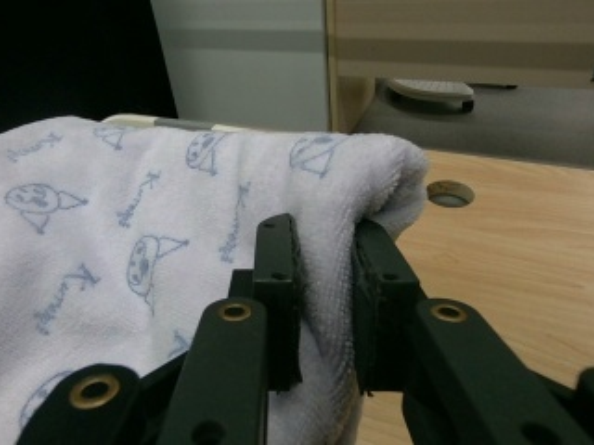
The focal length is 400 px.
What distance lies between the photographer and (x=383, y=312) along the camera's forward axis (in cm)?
7.5

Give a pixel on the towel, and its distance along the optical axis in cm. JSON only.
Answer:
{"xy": [119, 241], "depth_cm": 13.3}

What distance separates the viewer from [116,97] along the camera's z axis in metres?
1.321

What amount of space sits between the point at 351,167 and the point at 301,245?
0.072 feet

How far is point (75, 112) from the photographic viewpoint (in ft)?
3.995

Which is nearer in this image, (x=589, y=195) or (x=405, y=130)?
(x=589, y=195)

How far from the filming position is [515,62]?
122.4cm

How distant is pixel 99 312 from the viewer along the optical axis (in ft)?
0.368

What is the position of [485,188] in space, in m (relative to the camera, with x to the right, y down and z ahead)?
(0.197, -0.036, 0.429)

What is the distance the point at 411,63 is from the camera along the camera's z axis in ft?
4.370

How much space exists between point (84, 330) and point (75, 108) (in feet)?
4.362

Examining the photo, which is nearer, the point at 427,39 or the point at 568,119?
the point at 427,39

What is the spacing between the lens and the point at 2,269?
0.371ft

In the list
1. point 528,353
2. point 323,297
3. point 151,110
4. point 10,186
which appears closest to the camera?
point 323,297

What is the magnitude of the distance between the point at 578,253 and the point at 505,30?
3.561 feet

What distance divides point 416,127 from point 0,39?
1.457 meters

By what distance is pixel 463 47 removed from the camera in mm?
1250

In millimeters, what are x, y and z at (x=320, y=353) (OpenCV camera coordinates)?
(5, 28, 87)
